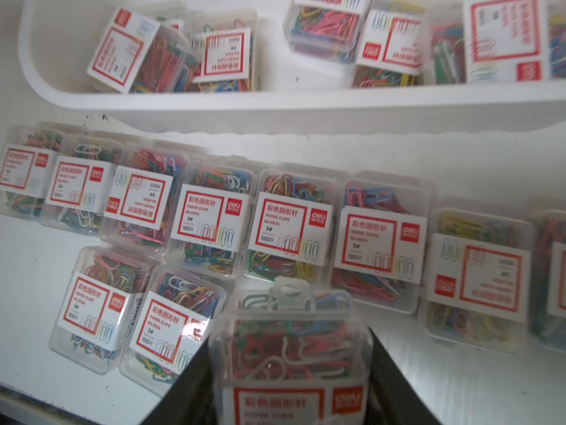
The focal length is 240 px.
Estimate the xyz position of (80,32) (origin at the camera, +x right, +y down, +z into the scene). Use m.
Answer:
(-0.143, -0.119, 0.167)

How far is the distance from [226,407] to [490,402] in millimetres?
167

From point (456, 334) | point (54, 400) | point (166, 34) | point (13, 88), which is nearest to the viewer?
point (456, 334)

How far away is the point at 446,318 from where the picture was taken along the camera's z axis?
0.134 metres

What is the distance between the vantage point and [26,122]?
0.237m

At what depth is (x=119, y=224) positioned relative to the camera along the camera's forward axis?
0.173m

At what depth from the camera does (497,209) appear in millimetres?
154

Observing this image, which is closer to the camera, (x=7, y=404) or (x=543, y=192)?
(x=543, y=192)

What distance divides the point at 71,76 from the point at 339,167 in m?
0.192

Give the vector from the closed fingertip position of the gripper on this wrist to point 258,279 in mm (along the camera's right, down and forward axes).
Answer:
(-18, -8, 61)

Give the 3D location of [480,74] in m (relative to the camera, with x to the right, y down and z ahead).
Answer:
(0.102, -0.067, 0.120)

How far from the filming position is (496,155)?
0.157 m

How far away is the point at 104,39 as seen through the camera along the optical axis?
0.160 metres

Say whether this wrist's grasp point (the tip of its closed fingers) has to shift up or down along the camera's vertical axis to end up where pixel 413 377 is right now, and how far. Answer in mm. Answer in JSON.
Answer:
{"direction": "down", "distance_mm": 47}

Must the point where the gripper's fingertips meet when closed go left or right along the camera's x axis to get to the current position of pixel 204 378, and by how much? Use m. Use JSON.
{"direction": "left", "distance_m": 0.026}

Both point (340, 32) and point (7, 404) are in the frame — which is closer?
point (340, 32)

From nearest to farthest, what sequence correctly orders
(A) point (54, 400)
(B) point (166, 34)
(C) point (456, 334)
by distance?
1. (C) point (456, 334)
2. (B) point (166, 34)
3. (A) point (54, 400)

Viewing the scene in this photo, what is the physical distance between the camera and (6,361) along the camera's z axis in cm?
19.8

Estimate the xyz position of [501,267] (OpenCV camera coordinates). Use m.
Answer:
(0.120, 0.028, 0.128)

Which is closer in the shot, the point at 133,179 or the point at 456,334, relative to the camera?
the point at 456,334

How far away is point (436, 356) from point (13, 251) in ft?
1.128

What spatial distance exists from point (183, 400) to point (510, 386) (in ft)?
0.608

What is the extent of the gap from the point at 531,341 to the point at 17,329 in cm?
36.3

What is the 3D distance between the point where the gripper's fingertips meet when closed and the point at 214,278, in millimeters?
84

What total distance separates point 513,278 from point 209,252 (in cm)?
17.7

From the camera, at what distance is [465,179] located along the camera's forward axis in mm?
159

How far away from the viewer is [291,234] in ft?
0.495
